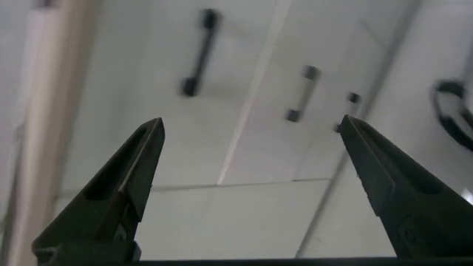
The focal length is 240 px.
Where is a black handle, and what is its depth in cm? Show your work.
Pixel: (312, 72)
Endpoints: (292, 121), (314, 67)
Size in pixels = √((314 − 292)² + (121 − 67)²) = 58 px
Physical size ≈ 11.1 cm
Depth = focal length × physical size ÷ size in pixels = 240 × 11.1 ÷ 58 = 45.9 cm
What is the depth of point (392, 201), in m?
0.09
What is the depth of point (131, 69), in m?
0.26
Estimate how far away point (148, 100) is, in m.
0.29
